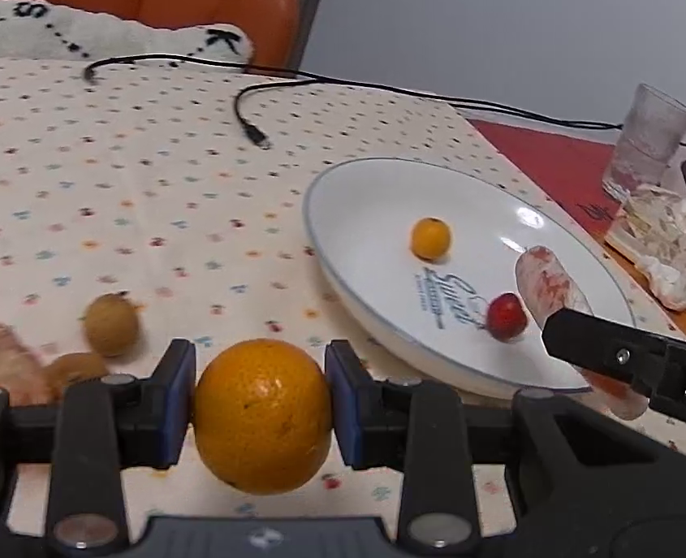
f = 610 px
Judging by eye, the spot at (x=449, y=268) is 37.2 cm from the camera.
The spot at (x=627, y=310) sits 33.5 cm from the camera.
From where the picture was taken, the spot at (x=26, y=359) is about 18.5 cm away.
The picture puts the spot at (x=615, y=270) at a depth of 44.8 cm.
